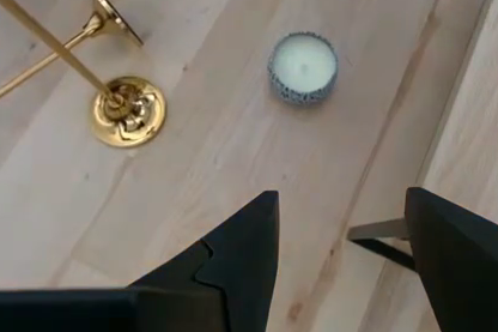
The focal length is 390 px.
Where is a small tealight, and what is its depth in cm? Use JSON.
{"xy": [304, 59], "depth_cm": 34.2}
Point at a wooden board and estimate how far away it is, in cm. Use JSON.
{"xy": [52, 210], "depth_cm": 32.0}
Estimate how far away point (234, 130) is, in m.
0.35
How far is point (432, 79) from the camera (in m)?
0.38
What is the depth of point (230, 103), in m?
0.36
